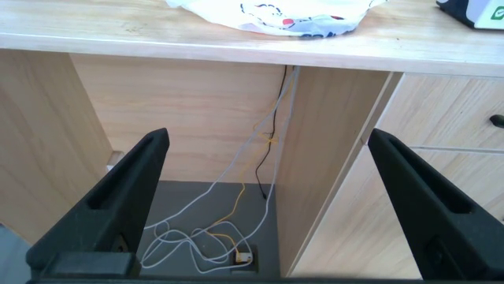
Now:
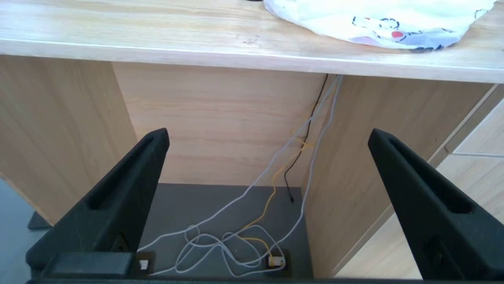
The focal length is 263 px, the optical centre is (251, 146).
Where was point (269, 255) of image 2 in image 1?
[236, 250]
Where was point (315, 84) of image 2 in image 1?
[275, 77]
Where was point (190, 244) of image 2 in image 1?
[158, 239]
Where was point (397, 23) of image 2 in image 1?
[277, 9]
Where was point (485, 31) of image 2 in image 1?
[393, 20]
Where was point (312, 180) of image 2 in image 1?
[280, 176]
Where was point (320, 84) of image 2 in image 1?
[281, 77]
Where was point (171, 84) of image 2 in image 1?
[132, 79]
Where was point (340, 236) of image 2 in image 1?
[296, 231]
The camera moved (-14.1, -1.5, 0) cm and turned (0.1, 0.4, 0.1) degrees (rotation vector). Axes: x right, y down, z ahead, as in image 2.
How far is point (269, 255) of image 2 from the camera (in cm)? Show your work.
Same point in image 1: (236, 250)
Lens distortion: small
Corrected for the turn = (236, 250) rotated by (-0.1, -0.4, -0.1) degrees = (234, 251)
Parallax in x = 234 - 269 = -35 px
Pixels from centre = 234 - 251 = -17 px
Depth = (focal length × move right - pixels from centre × move ahead) / parallax = (263 × (-14.1) - (-17) × 0) / (-35) = (-3708.3 - 0) / (-35) = -3708.3 / (-35) = 106.0 cm
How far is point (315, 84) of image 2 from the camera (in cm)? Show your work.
Same point in image 1: (275, 77)
Lens distortion: small
Corrected for the turn = (275, 77) rotated by (-0.1, -0.4, -0.1) degrees = (273, 77)
Parallax in x = 273 - 315 = -42 px
Pixels from centre = 273 - 251 = 22 px
Depth = (focal length × move right - pixels from centre × move ahead) / parallax = (263 × (-14.1) - 22 × 0) / (-42) = (-3708.3 - 0) / (-42) = -3708.3 / (-42) = 88.3 cm
